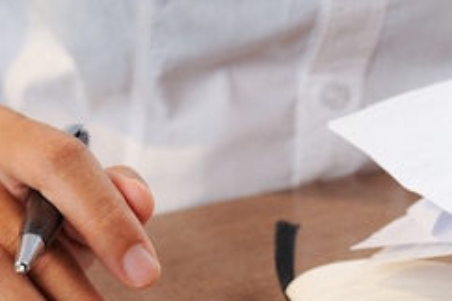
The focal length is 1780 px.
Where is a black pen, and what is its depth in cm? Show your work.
Pixel: (41, 222)
Opposite edges: (19, 274), (80, 125)
Size in the image = sqrt((80 - 19)^2 + (274 - 125)^2) = 161 px
Real size ≈ 4.8 cm
Distance = focal length * real size / size in the image = 1780 * 4.8 / 161 = 53.1 cm
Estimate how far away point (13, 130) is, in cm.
55.0
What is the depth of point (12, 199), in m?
0.554
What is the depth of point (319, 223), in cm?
73.0
